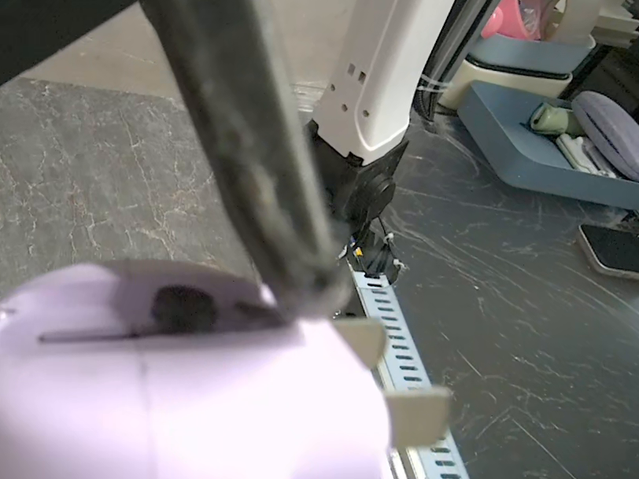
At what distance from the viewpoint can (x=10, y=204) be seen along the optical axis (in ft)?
1.56

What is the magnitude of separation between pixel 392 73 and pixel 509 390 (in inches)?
12.58

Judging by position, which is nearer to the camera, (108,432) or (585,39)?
(108,432)

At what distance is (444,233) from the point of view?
2.325 feet

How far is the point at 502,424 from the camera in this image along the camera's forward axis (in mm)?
545

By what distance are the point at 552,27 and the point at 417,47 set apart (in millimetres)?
598

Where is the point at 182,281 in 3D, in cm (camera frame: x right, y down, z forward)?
(-1.7, 0.5, 6.4)

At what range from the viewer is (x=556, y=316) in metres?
0.68

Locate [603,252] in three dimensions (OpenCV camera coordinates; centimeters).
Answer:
(32.3, 2.2, 78.8)

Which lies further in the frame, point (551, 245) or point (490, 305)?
point (551, 245)

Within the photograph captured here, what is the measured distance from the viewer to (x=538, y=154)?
89.0 cm

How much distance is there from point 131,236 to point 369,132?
0.784 feet

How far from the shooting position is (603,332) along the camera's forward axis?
69.5 centimetres

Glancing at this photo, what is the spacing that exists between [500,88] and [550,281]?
0.32 meters

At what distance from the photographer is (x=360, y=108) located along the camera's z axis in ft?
1.44

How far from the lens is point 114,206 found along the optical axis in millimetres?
533

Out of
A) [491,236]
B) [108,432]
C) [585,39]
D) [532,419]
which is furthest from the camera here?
[585,39]
